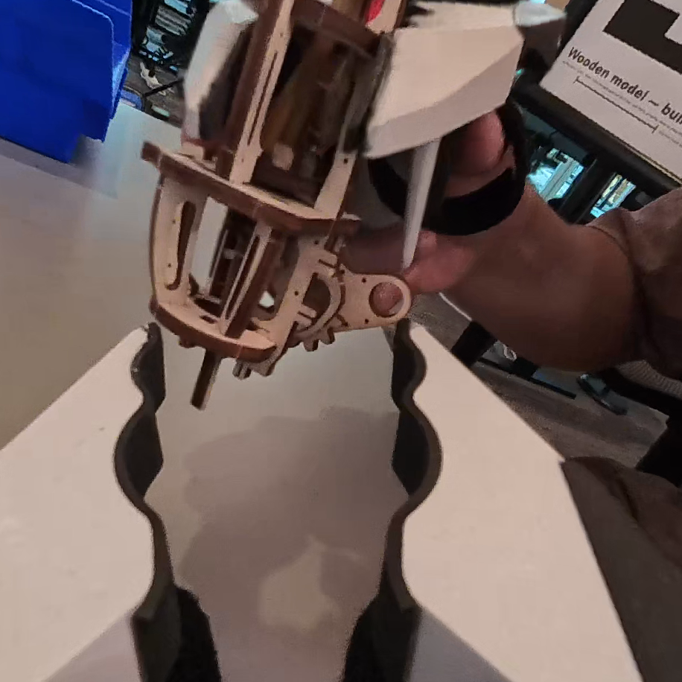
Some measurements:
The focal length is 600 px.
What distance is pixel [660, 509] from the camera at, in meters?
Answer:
0.403 m
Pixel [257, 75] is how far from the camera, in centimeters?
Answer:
10.8 cm
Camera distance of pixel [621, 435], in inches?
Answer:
97.4 in
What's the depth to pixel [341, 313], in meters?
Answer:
0.143 m
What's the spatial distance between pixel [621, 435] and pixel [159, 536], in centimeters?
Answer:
267.2 cm
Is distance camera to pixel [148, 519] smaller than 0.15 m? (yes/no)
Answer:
yes
